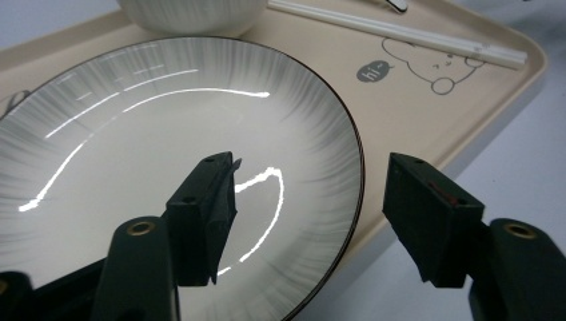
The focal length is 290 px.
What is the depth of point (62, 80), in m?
0.178
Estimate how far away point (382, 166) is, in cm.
17.3
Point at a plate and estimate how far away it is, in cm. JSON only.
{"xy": [174, 100], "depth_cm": 20.0}
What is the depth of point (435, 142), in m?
0.183
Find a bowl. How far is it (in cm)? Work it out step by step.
Pixel: (220, 18)
Edges: (131, 18), (256, 18)
Apparent span = 256 - 131 = 125 px
True span ≈ 8.2 cm
Distance from the camera = focal length · true span / apparent span = 290 · 8.2 / 125 = 19.0 cm
